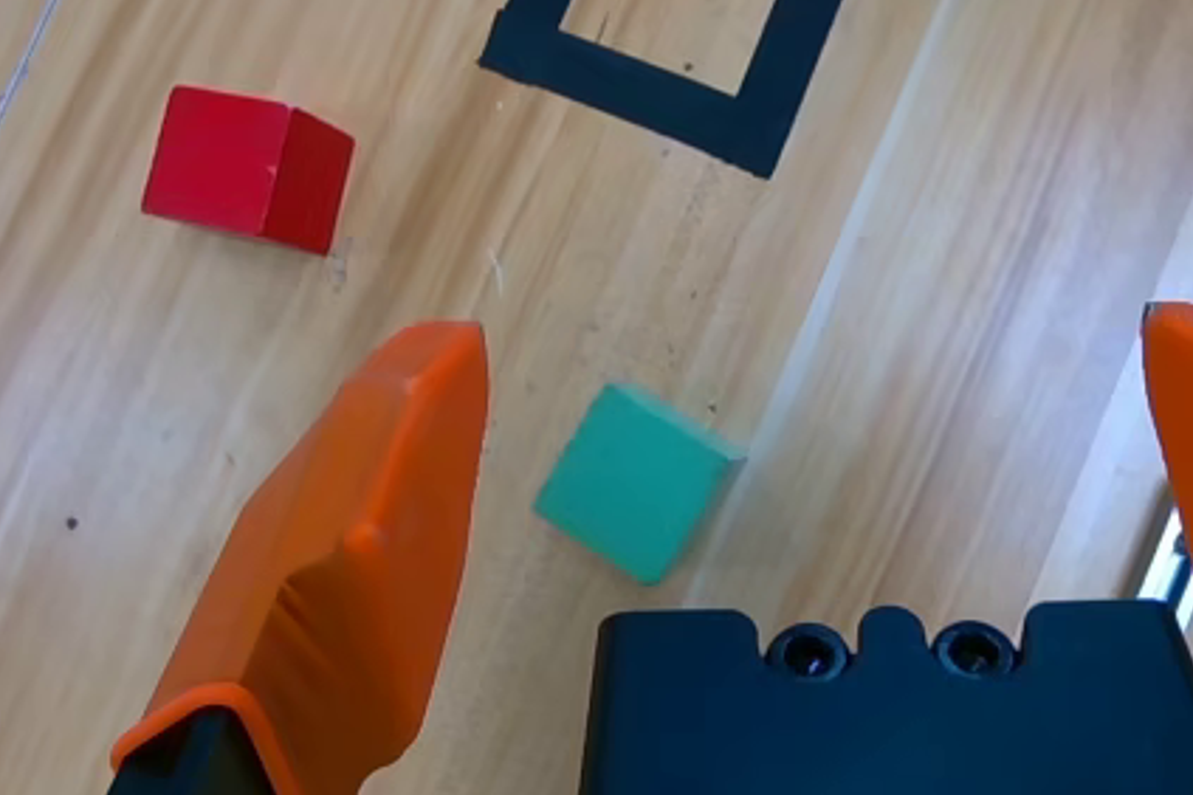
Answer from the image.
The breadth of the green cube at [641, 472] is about 40 mm.
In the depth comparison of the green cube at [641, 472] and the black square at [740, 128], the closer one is the green cube.
